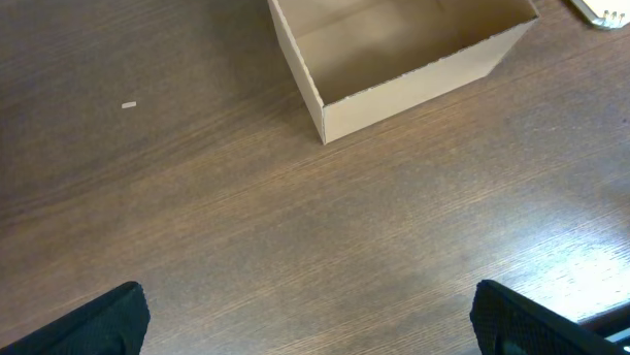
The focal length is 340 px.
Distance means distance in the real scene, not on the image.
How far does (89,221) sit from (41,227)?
0.180 feet

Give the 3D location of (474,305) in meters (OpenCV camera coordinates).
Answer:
(0.046, 0.037, 0.096)

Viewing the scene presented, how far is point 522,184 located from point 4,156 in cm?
57.5

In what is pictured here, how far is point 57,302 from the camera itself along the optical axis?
35.1 centimetres

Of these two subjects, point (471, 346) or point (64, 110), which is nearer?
point (471, 346)

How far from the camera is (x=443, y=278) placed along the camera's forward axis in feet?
1.095

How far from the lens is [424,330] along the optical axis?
0.327 metres

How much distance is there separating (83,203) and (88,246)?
0.047 meters

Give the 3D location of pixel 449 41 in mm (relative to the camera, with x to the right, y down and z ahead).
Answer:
(151, -152, 375)

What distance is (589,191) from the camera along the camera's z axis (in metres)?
0.339

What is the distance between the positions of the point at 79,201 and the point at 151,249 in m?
0.100

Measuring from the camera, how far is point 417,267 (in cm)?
33.7

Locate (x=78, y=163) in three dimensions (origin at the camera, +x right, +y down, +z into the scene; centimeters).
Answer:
(-26.7, -1.6, 37.6)

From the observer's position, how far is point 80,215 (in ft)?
1.199

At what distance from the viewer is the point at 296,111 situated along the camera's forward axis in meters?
0.371

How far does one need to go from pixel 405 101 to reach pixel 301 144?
11.6 centimetres

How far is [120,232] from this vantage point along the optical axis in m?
0.360

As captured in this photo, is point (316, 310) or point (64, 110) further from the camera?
point (64, 110)

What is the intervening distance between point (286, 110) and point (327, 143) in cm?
6.0

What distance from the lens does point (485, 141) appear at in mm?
354
